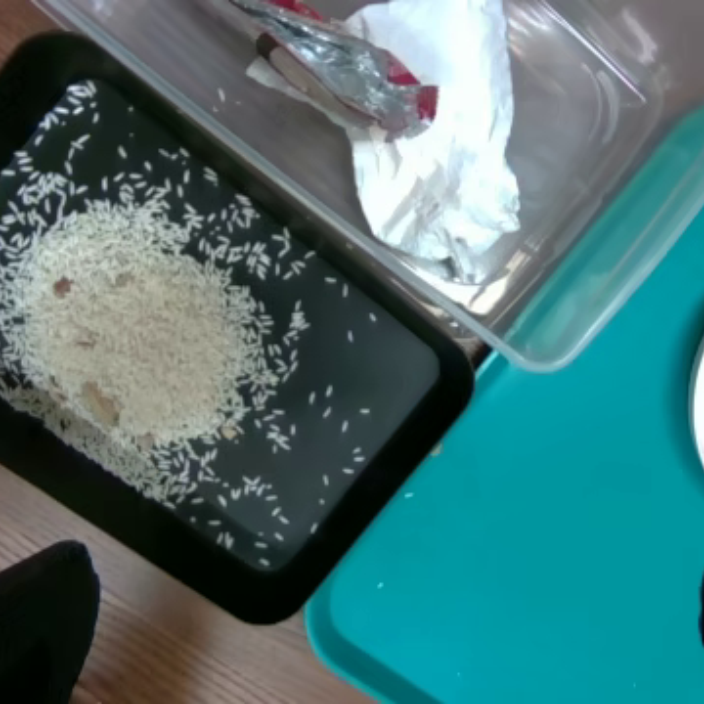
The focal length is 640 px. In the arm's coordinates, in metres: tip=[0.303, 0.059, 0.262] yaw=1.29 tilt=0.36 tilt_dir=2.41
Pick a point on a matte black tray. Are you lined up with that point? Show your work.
Matte black tray: at (259, 589)
Going straight down, the gripper lands at: (325, 352)
Gap right in the image: about -0.040 m
Gap up in the image: about -0.139 m
Image right, in the arm's axes = (cos(yaw), sin(yaw)) = (cos(1.29), sin(1.29)) = (0.277, 0.961)
Image up, in the arm's axes = (-sin(yaw), cos(yaw)) = (-0.961, 0.277)
Move = gap right * image right + gap up * image up = -0.040 * (0.277, 0.961) + (-0.139) * (-0.961, 0.277) = (0.122, -0.077) m
Target = tip + move = (0.303, 0.059) + (0.122, -0.077) = (0.425, -0.018) m
Length of the move = sqrt(0.122^2 + (-0.077)^2) = 0.144 m
Lined up (within 0.02 m)? 0.144 >= 0.02, so no
